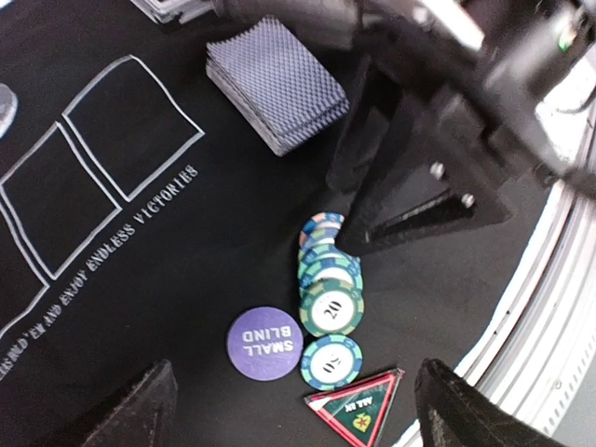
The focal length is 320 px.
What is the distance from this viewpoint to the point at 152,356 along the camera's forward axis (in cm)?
17.2

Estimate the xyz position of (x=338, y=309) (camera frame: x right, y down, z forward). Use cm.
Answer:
(2.6, 5.5, 18.8)

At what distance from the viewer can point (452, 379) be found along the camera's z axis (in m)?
0.07

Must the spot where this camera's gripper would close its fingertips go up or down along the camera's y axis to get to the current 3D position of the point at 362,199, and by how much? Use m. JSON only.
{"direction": "up", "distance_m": 0.060}

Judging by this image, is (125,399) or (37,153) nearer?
(125,399)

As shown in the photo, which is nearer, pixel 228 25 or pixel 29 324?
pixel 29 324

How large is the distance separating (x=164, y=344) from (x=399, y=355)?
0.16m

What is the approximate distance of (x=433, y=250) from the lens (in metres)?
0.22

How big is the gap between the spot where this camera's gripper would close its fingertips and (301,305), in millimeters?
93

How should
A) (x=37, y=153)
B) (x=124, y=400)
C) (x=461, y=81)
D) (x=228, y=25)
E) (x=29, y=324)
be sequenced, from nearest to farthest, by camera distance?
(x=124, y=400), (x=461, y=81), (x=29, y=324), (x=37, y=153), (x=228, y=25)

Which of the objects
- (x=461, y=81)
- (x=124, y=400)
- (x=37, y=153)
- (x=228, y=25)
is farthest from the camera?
(x=228, y=25)

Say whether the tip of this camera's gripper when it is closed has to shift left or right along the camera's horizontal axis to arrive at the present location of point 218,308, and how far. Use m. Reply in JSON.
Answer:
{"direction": "left", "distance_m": 0.048}

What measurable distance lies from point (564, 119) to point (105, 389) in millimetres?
552

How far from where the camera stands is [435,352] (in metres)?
0.20

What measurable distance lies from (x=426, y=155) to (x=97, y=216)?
0.20 m

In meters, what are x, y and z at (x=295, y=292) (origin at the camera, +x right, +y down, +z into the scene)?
(0.000, 0.046, 0.196)

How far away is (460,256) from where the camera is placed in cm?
22.3

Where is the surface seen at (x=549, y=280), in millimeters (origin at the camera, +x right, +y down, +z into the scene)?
(250, 60, 239)

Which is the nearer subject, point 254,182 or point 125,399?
point 125,399

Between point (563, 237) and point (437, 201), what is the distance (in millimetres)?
257

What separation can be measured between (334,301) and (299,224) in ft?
0.18

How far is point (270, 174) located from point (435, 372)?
0.526 ft

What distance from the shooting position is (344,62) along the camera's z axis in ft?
0.78

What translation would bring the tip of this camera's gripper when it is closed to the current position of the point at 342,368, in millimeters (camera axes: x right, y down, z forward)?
(30, 43, 92)

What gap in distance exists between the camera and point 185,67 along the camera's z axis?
0.21 m

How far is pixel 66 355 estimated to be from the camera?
159 mm

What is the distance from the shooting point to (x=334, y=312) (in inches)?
7.40
